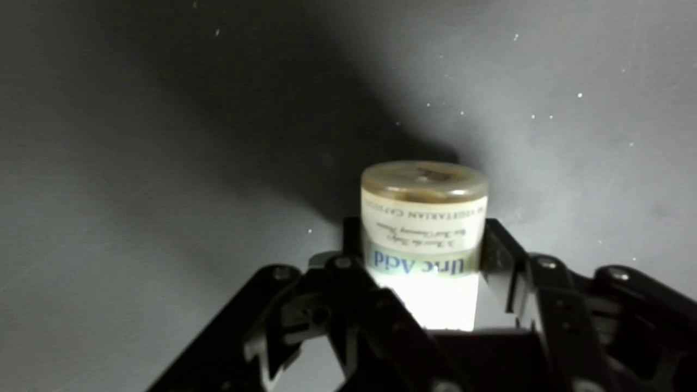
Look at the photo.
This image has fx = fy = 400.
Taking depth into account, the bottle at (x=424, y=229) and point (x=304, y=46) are 3.6 inches apart.
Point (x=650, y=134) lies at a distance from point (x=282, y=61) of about 6.8 inches.
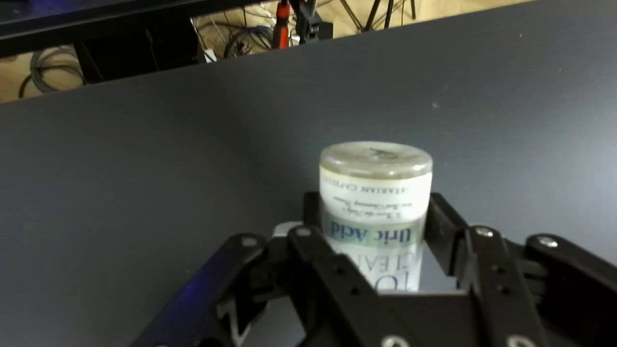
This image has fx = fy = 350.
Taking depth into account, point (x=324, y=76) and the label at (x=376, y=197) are 10.8 inches apart.
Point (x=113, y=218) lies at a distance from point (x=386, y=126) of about 10.6 inches.
